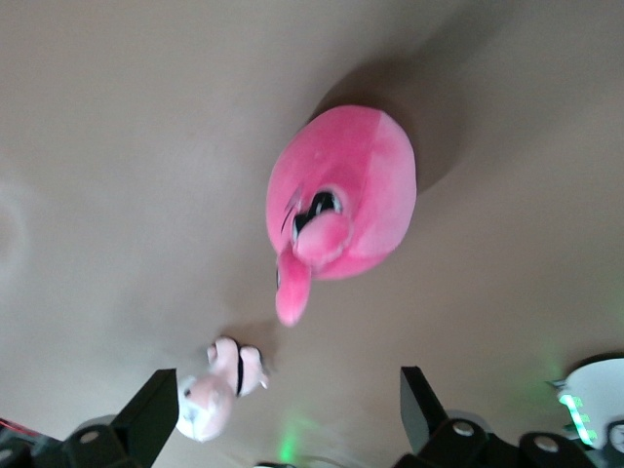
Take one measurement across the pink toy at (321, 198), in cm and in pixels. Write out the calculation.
True size ≈ 14.4 cm
Edges: (285, 148), (372, 267)
Size in the image = √((372 − 285)² + (267 − 148)²) = 147 px
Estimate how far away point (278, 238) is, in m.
0.356
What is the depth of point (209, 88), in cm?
41.4
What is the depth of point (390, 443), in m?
0.951
